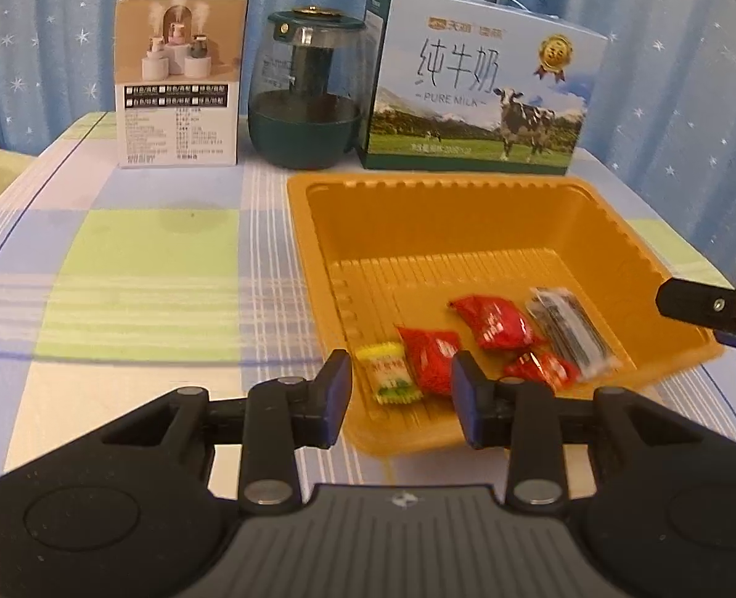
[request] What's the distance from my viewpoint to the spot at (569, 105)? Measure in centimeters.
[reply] 48.6
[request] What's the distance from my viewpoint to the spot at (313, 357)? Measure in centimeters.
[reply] 29.5
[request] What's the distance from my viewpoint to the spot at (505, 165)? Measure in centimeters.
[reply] 52.9
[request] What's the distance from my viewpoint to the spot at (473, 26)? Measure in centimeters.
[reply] 40.8
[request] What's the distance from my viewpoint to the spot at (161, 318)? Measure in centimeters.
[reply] 29.6
